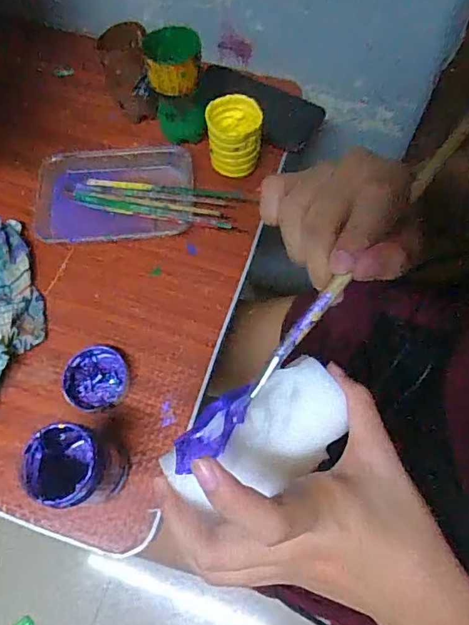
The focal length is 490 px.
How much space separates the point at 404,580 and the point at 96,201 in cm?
43.6

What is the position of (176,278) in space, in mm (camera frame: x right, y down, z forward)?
(-60, -36, 500)

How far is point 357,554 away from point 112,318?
0.327 meters

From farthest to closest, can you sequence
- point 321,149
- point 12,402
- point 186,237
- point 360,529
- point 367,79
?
point 321,149, point 367,79, point 186,237, point 12,402, point 360,529

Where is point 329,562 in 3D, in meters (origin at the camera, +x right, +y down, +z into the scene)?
(0.044, 0.116, 0.240)

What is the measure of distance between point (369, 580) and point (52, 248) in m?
0.418

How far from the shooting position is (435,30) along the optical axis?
0.487 meters

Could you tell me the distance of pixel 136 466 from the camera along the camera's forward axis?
0.444 meters

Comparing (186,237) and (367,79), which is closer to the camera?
(186,237)

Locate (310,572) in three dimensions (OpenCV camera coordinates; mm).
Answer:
(35, 120, 241)

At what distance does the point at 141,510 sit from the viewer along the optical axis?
1.418 feet

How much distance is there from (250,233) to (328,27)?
0.804 ft

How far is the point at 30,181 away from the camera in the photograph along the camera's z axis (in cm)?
53.4

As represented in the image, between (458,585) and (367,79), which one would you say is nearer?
(458,585)

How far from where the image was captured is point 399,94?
1.850ft

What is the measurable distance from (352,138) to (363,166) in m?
0.424

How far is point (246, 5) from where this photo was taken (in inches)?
20.21

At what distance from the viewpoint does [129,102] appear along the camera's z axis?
1.732ft

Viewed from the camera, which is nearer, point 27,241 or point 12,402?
point 12,402

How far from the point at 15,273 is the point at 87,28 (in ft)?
1.095

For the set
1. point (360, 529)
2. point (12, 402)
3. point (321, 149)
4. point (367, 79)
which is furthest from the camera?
point (321, 149)

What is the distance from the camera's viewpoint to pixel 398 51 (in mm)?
520

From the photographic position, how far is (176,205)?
0.488m
